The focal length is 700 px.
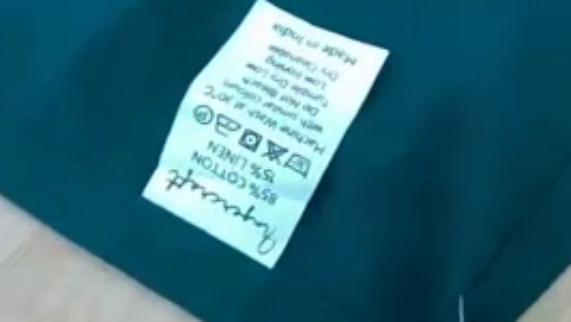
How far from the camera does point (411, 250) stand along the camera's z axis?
116 millimetres

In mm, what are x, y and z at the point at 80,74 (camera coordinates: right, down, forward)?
(-35, -15, 130)

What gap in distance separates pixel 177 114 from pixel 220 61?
1.2 cm

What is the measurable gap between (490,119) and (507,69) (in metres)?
0.010

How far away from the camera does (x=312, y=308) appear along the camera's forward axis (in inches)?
4.52

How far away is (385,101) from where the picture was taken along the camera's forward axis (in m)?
0.123

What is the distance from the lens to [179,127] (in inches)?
4.92

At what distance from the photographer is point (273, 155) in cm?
12.2

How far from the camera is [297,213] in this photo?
11.9 cm

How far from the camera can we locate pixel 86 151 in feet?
0.414

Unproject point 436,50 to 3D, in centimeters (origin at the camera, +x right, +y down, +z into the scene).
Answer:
(2.7, -2.0, 12.5)

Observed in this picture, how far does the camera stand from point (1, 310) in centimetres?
12.0

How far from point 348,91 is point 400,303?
38 millimetres

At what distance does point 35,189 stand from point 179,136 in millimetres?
26

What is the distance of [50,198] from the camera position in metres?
0.125

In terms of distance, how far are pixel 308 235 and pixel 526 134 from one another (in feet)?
0.139

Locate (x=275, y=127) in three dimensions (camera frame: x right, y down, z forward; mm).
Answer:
(-1, -6, 123)

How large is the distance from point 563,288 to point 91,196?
0.082m
